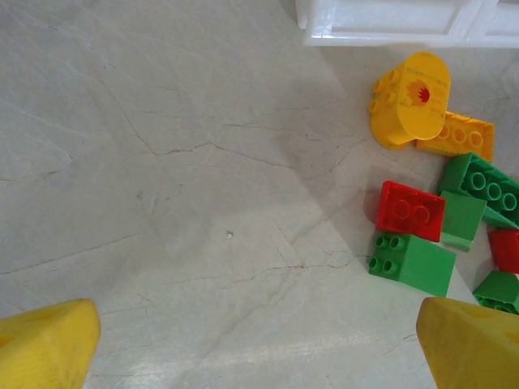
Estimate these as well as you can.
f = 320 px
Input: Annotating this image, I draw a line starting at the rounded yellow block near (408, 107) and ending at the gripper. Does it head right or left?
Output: Left.
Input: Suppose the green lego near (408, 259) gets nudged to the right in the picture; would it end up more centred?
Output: No.
